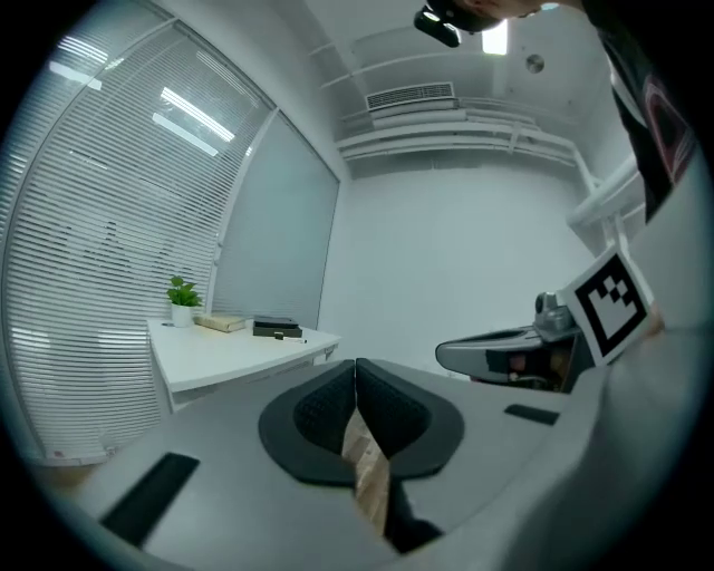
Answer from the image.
Check which of the desk @ (222,350) and the point at (480,300) is farther from the camera. the point at (480,300)
Q: distance between the point at (466,240) and the desk @ (222,350)? approximately 198cm
Compute the depth of the point at (351,202) in camera coordinates. approximately 198cm
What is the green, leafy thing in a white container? A potted plant
How much more distant from the viewpoint is the point at (466,240) than the point at (306,131)? approximately 31cm
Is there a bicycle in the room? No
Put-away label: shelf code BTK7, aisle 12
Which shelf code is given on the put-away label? BTK7
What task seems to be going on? Gripping a light brown item
